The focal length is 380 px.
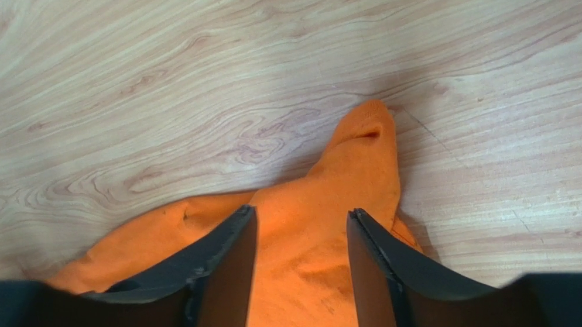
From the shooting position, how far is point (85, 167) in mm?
371

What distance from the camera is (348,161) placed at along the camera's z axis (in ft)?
0.776

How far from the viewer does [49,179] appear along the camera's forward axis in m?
0.397

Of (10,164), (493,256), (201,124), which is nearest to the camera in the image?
(493,256)

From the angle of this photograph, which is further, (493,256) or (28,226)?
(28,226)

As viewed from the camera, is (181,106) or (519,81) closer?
(519,81)

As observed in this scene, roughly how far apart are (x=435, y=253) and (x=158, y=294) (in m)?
0.248

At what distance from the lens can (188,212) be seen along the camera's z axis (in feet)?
1.091

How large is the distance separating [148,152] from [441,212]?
0.247 metres

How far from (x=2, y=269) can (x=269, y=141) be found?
438 millimetres

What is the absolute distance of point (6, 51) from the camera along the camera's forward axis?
1.173ft

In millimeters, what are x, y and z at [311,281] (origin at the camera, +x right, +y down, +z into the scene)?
(16, 91, 291)

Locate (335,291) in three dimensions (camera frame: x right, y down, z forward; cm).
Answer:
(3.5, 9.8, 28.7)

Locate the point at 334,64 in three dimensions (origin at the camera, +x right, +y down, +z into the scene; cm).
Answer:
(2.9, -6.6, 25.3)

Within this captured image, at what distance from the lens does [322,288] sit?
28.9cm

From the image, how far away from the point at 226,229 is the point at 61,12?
0.304 metres

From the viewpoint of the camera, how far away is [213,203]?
323 millimetres

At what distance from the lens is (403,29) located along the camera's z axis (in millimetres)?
231

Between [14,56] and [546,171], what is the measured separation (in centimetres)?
44.6

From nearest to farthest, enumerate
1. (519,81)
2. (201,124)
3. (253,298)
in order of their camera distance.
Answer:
(519,81), (201,124), (253,298)

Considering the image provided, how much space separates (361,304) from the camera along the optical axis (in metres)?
0.107

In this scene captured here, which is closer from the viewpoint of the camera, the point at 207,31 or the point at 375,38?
the point at 375,38

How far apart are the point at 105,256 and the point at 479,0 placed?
0.389m
